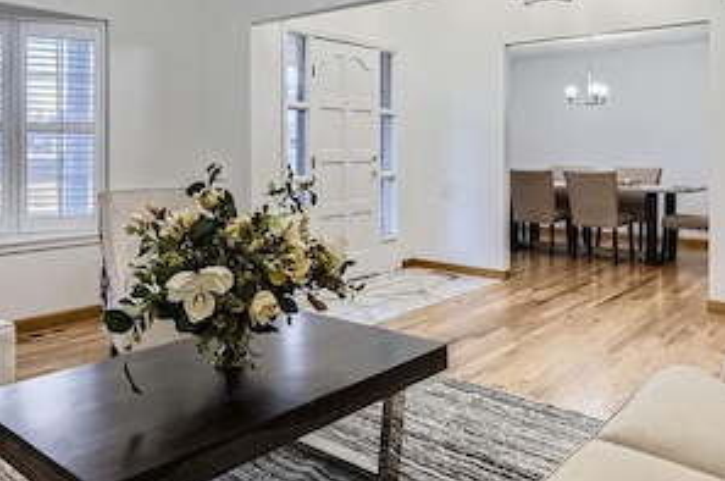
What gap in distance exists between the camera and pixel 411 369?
2384 millimetres

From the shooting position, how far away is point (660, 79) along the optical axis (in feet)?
28.8

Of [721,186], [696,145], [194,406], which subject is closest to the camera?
[194,406]

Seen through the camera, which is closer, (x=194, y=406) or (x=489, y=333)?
(x=194, y=406)

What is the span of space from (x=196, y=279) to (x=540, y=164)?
8755 millimetres

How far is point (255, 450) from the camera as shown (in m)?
1.82

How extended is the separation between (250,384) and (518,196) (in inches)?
224

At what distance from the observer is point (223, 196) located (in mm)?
2016

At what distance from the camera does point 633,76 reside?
8.94 metres

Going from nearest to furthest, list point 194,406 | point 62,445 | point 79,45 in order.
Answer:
point 62,445, point 194,406, point 79,45

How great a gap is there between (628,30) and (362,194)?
2.52 meters

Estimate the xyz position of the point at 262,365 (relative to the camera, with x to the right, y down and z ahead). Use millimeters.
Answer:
(-359, 414, 2298)

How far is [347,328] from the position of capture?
8.94 feet

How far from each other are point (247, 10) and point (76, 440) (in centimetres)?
343

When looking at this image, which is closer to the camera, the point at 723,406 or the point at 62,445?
the point at 62,445

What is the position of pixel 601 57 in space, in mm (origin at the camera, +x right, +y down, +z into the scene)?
(3147, -2507, 9011)

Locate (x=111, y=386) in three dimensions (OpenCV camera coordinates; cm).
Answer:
(-79, 45, 203)

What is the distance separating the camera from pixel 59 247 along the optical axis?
416cm

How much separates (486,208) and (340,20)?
213 cm

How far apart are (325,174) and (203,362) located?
3.35 m

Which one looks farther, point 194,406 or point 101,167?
point 101,167

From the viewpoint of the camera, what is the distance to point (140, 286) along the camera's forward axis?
191 cm

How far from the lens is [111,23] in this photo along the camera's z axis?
4.15 metres
